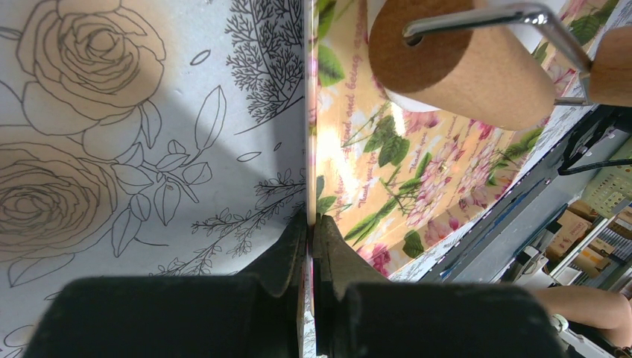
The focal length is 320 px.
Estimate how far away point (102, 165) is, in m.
0.08
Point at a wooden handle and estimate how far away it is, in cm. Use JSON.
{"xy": [611, 71], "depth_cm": 8.6}
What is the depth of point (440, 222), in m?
0.25
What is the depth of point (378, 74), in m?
0.09
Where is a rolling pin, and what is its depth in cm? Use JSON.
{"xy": [463, 70], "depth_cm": 7.7}
